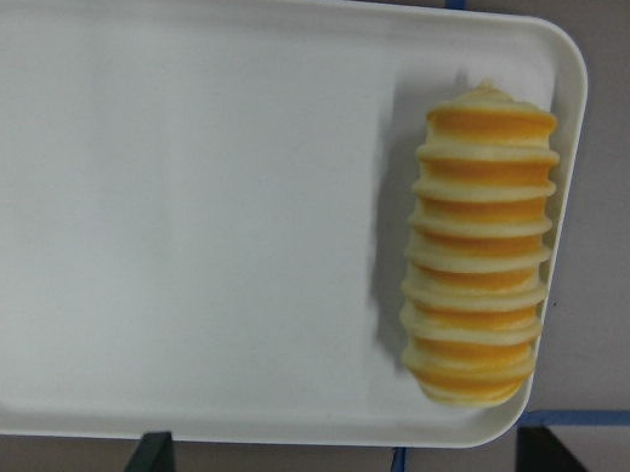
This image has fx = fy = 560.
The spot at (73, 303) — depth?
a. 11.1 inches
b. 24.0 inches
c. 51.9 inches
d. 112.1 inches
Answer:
a. 11.1 inches
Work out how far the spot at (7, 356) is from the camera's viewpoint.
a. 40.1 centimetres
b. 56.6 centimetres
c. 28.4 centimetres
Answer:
c. 28.4 centimetres
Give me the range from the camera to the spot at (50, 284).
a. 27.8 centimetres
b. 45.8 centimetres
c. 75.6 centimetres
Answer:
a. 27.8 centimetres
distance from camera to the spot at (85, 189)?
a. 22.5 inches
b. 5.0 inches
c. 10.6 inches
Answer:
c. 10.6 inches
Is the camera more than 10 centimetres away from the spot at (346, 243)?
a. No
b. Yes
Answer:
b. Yes
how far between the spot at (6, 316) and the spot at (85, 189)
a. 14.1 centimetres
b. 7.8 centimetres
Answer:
b. 7.8 centimetres
